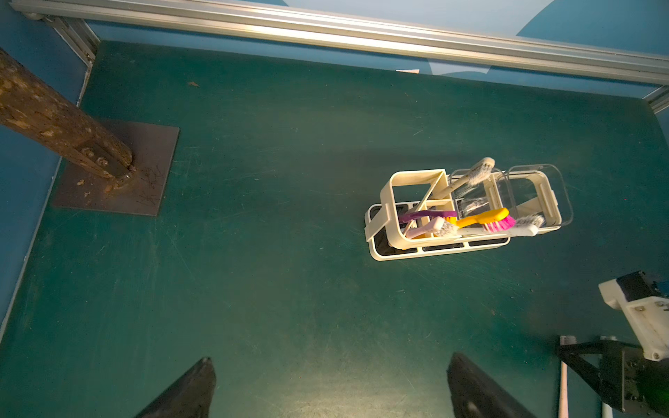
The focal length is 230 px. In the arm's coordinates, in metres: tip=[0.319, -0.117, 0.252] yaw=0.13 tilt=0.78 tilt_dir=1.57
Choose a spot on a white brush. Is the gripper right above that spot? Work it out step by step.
White brush: at (437, 227)
Going straight down, the gripper lands at: (308, 322)
Error right in the picture ≈ 0.120 m
Error up in the picture ≈ 0.088 m
Picture right, in the arm's axes = (cos(yaw), sin(yaw)) = (cos(0.13), sin(0.13)) = (0.992, 0.130)
Picture up, in the arm's axes = (-sin(yaw), cos(yaw)) = (-0.130, 0.992)
Move = error right × picture right + error up × picture up = 0.120 × (0.992, 0.130) + 0.088 × (-0.130, 0.992) = (0.108, 0.103) m
New position = tip + move = (0.319, -0.117) + (0.108, 0.103) = (0.427, -0.014) m
Distance to move = √(0.108² + 0.103²) = 0.149 m
Lined up (within 0.02 m)? 0.149 ≥ 0.02, so no
